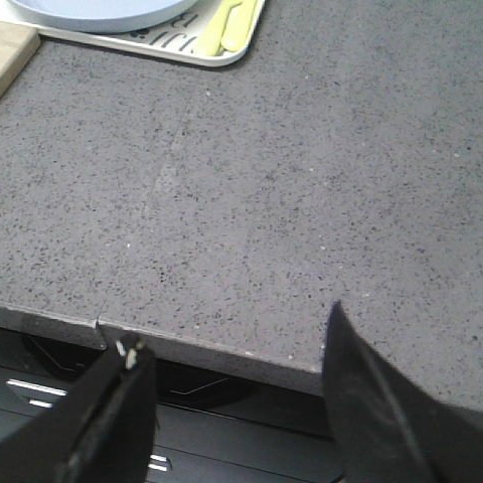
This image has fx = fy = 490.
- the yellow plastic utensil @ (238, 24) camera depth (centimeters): 47.9
